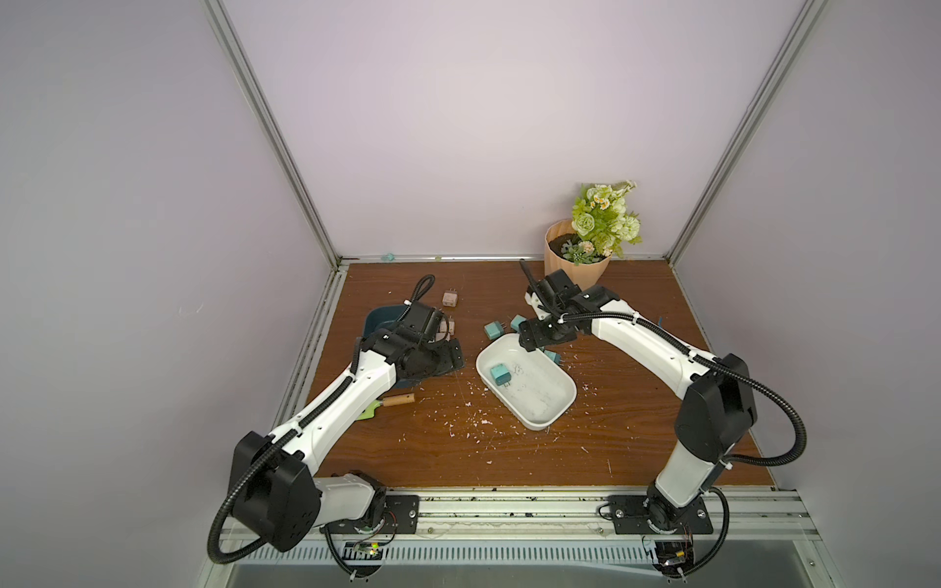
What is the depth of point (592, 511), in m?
0.760
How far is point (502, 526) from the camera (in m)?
0.739
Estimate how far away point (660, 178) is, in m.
1.035
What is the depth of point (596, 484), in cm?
78.6
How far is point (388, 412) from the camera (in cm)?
89.5
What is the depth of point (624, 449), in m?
0.838
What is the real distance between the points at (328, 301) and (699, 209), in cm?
120.0
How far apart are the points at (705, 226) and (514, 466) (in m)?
0.914
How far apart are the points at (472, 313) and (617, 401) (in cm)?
46.9
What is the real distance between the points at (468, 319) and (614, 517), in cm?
60.8
